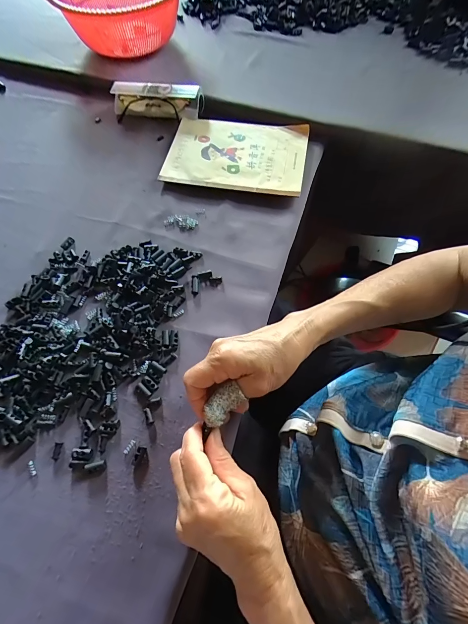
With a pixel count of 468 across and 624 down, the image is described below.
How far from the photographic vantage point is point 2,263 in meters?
0.40

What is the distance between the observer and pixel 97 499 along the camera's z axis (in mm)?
280

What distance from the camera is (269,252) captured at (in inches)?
15.63

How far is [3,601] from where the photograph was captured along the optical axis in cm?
25.1

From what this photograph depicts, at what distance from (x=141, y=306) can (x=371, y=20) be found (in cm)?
78.9

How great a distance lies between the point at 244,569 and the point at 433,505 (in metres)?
0.14

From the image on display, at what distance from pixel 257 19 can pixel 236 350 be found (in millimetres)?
766

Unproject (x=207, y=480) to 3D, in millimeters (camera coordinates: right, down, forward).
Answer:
(-19, 126, 224)

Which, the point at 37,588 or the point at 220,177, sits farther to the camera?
the point at 220,177

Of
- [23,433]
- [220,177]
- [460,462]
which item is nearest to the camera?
[460,462]

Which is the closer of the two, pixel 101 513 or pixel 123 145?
pixel 101 513

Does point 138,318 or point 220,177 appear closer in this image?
point 138,318

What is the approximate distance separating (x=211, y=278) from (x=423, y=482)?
283 mm

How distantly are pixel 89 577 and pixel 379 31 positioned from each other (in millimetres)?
998

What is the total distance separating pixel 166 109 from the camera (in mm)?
514

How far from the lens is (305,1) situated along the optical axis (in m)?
0.64

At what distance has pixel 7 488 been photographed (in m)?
0.28

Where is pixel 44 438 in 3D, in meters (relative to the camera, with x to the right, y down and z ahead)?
(-0.192, 0.128, 0.303)

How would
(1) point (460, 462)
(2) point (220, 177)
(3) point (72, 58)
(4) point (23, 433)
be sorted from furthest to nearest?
(3) point (72, 58)
(2) point (220, 177)
(4) point (23, 433)
(1) point (460, 462)

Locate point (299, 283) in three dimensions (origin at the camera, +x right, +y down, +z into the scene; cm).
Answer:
(17.0, -7.3, 78.4)

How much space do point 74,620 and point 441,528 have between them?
0.950ft

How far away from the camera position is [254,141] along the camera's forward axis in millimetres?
471

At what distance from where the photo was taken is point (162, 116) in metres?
0.52
